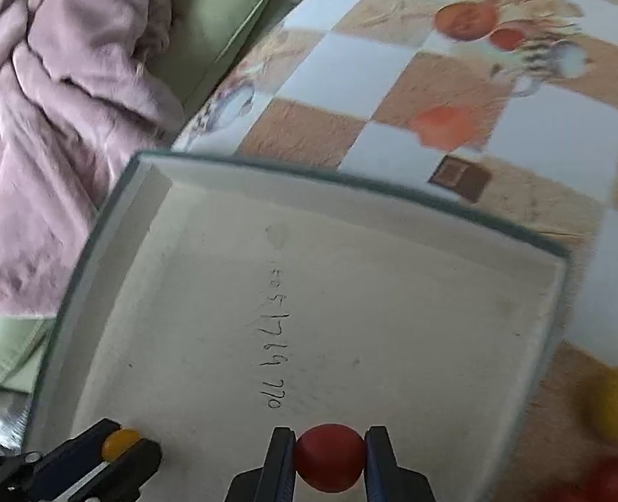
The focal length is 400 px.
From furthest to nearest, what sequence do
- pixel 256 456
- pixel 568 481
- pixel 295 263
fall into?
pixel 295 263 > pixel 256 456 > pixel 568 481

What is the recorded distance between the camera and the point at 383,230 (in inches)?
6.43

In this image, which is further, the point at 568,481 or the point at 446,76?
the point at 446,76

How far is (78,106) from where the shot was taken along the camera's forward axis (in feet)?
1.365

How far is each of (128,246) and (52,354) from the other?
7.4 cm

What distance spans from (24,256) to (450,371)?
545 mm

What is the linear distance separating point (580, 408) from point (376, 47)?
22.4 centimetres

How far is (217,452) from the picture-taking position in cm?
15.1

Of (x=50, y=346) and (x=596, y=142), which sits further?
(x=50, y=346)

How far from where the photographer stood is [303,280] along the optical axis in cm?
16.9

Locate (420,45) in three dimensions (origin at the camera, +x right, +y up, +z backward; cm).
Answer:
(6.5, 13.0, -21.7)

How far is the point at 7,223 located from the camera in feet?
1.381

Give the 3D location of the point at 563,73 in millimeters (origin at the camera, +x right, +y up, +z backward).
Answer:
(136, 108, -175)

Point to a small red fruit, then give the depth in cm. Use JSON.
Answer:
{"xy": [331, 459], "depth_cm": 9.7}

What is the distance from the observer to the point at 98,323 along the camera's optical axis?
20.4 cm

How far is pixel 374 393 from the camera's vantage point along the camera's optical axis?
0.139 meters

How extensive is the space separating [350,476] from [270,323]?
81mm

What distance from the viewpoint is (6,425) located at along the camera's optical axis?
1.685 ft
